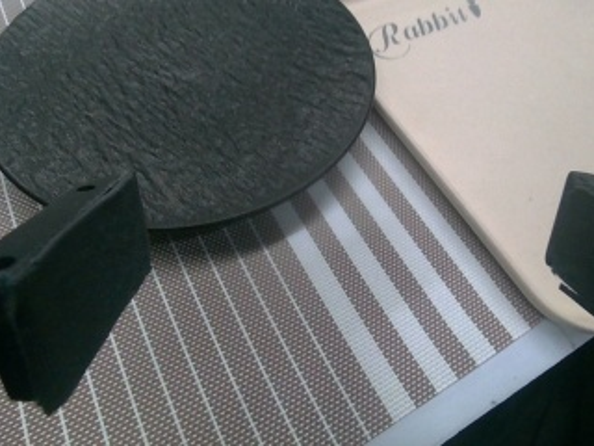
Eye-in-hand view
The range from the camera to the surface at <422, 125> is 23.5 cm.
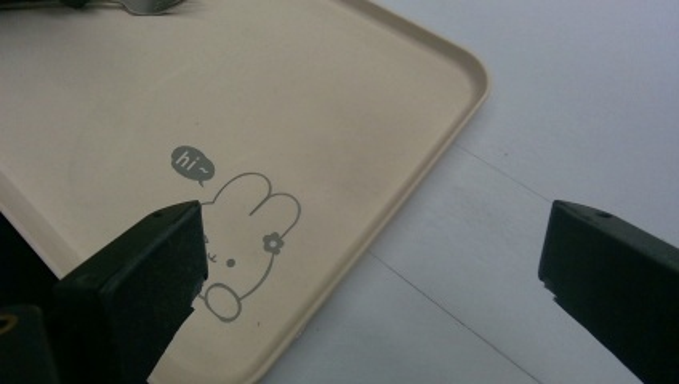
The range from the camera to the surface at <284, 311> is 17.5 cm.
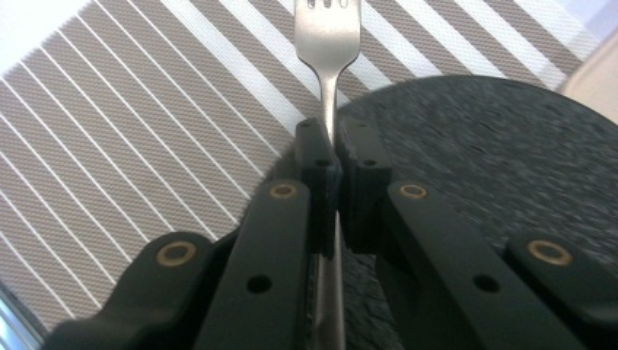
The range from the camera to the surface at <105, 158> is 15.9 cm.
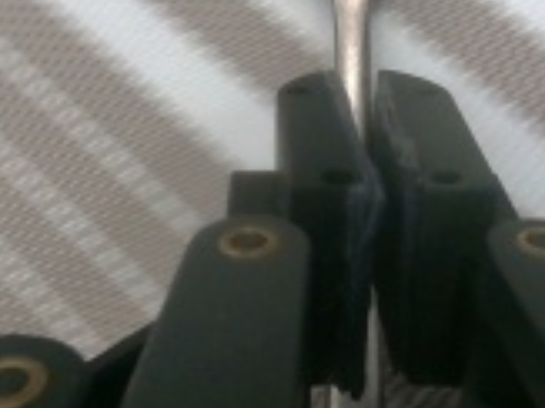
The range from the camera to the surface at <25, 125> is 12.6 cm.
